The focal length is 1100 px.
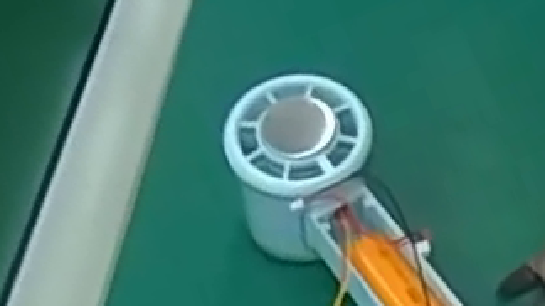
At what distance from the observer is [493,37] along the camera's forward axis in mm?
731

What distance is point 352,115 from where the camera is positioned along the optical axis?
0.435 m

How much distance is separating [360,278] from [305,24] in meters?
0.289

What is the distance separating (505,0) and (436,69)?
0.065 metres

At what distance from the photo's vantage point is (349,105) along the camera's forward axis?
436 millimetres

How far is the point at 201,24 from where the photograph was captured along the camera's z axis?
0.649 meters

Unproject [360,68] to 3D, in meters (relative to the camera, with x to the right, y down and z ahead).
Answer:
(0.057, -0.055, 0.712)

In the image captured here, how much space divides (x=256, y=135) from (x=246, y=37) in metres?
0.238

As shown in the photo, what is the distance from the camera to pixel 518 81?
2.478 feet

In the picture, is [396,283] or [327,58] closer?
[396,283]

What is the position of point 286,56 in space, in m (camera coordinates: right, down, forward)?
(0.009, -0.060, 0.682)

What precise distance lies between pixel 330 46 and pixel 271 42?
41 mm

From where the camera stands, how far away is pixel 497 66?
0.746m

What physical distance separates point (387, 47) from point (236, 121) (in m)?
0.290

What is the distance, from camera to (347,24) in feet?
2.255

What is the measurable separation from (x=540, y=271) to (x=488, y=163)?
0.345m

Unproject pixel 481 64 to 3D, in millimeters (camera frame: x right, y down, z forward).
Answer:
(143, -60, 741)

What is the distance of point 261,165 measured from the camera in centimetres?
42.9

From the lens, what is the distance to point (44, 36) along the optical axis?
3.777 feet
